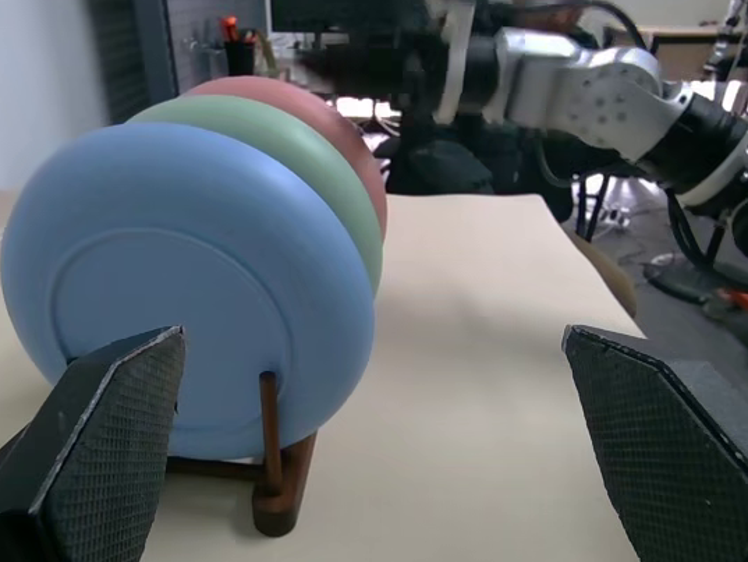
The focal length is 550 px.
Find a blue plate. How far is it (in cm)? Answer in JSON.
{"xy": [185, 286], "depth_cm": 24.0}
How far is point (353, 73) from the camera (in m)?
0.361
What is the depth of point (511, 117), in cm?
38.1
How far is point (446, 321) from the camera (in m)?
0.474
